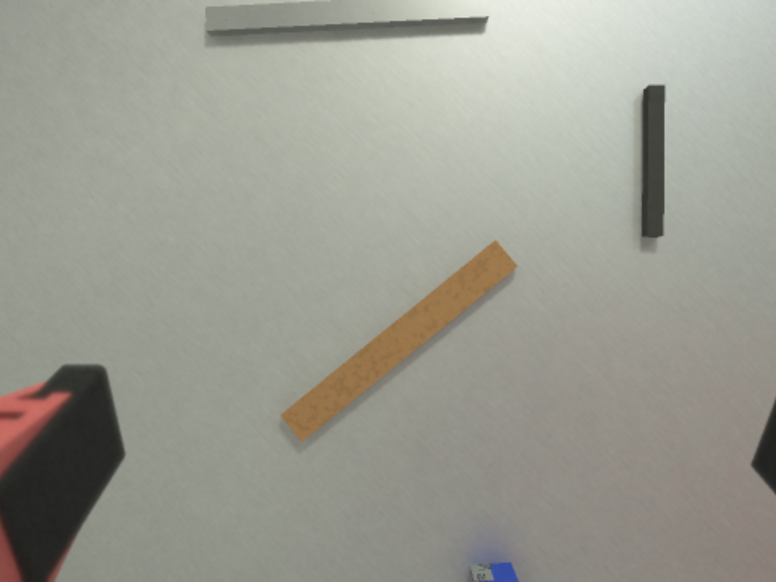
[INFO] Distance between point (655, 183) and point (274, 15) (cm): 22.1
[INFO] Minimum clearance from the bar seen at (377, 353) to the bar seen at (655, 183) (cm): 6.8
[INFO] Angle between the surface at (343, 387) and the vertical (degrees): 90
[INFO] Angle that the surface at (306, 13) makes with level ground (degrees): 0
